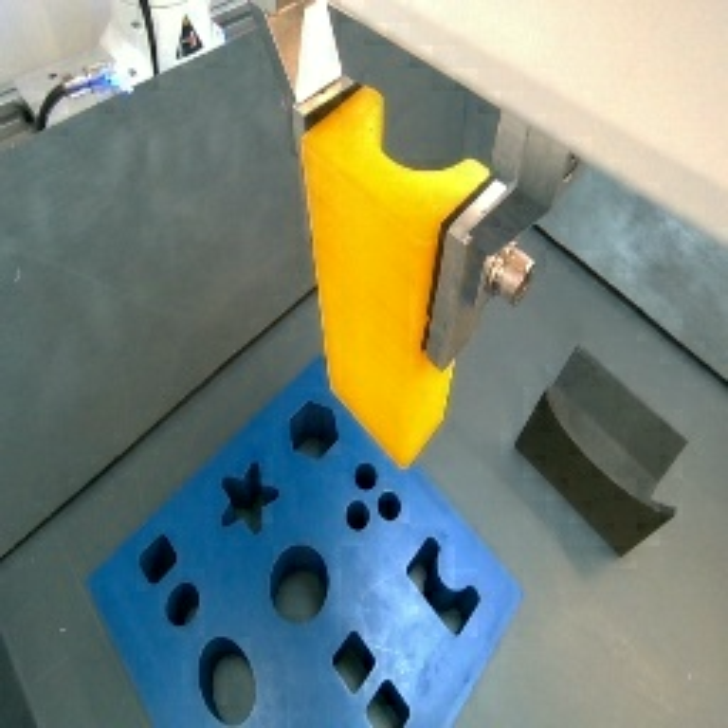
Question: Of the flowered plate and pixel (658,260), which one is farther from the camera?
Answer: I can't answer that: there isn't a flowered plate in the photo.

Question: Work out how far pixel (285,686) is from the camera's viewpoint.
Answer: 11.5 in or so.

Question: Locate the blue board and estimate the distance from the camera (inches).
Answer: (297,558), 13.8 in

Question: Depth estimate for pixel (570,493), please.
Answer: Around 16.2 in.

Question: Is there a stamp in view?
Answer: no

